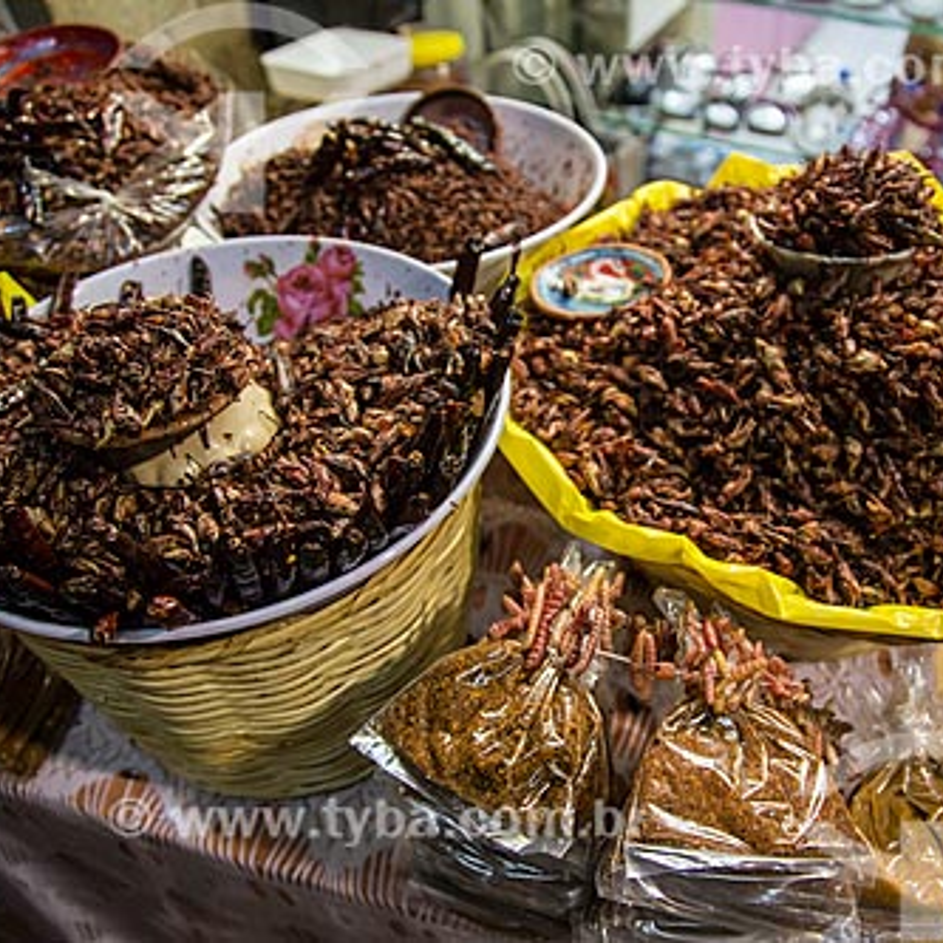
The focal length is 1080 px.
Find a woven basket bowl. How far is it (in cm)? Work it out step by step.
Position in the image: (284, 647)
Opposite edges: (233, 794), (369, 250)
Size in the image = √((369 - 233)² + (794 - 250)²) = 561 px
Real size ≈ 31.5 cm
Distance = focal length · real size / size in the image = 1080 · 31.5 / 561 = 60.6 cm
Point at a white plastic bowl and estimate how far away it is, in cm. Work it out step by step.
Position in the image: (236, 293)
Opposite edges: (89, 638), (372, 247)
Size in the image = √((372 - 89)² + (638 - 247)²) = 483 px
Real size ≈ 34.9 cm
Distance = focal length · real size / size in the image = 1080 · 34.9 / 483 = 78.0 cm
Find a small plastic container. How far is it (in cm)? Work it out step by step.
Position in the image: (338, 63)
Opposite edges: (264, 72), (409, 55)
Size in the image = √((409 - 264)² + (72 - 55)²) = 146 px
Real size ≈ 16.7 cm
Distance = focal length · real size / size in the image = 1080 · 16.7 / 146 = 123.5 cm
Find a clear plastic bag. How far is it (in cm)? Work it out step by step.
Position in the image: (511, 754)
Opposite edges: (477, 918), (570, 550)
Size in the image = √((570 - 477)² + (918 - 550)²) = 380 px
Real size ≈ 20.2 cm
Distance = focal length · real size / size in the image = 1080 · 20.2 / 380 = 57.4 cm
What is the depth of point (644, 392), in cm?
76.2
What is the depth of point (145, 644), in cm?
53.5
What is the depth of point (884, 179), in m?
0.73
